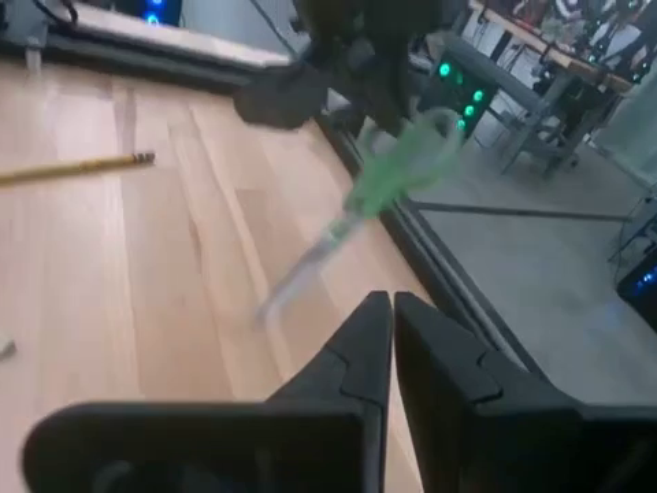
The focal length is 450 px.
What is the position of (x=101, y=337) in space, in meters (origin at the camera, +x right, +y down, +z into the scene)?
(-0.128, 0.051, 0.256)

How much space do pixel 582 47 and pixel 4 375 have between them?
3471 mm

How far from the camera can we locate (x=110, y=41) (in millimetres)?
503

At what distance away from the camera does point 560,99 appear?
2.871 meters

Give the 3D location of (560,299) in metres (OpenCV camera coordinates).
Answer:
(1.115, 0.253, 2.102)

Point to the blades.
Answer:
(297, 278)

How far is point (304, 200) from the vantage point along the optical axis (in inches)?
17.14

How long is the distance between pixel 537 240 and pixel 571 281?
12.12 inches

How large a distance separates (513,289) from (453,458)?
2128mm

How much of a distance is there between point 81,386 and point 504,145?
337.7 cm

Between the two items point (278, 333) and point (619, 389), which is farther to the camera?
point (619, 389)

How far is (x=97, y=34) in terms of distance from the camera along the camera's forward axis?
0.498 m

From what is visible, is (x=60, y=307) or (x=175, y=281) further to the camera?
(x=175, y=281)

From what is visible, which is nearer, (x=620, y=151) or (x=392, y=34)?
(x=392, y=34)

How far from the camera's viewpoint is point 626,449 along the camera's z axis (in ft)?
0.113

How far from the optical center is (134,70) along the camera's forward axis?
0.493 meters

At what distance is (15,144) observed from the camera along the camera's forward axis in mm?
348

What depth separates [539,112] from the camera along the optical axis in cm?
286.1

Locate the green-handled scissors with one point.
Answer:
[393, 173]
